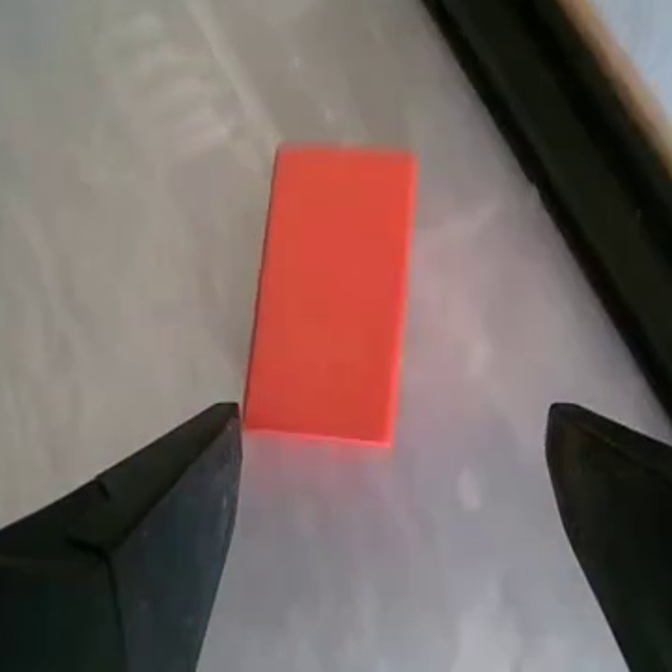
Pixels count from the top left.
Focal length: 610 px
How wide do my fingers need to spread to hold the red-orange block?
1.1 inches.
What's the real length of the red-orange block, longest dimension?
2.2 inches.
Depth to the red-orange block, please.
4.6 inches.
Could you tell me how far apart the red-orange block near (x=331, y=295) and the dark rail near (x=611, y=223) really are?
2.3 inches.
